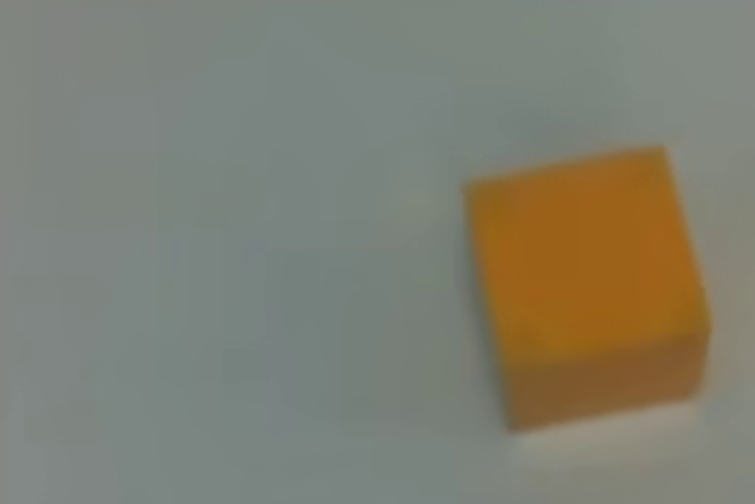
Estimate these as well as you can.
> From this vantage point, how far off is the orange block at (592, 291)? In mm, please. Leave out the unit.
308
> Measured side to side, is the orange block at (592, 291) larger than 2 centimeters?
Yes
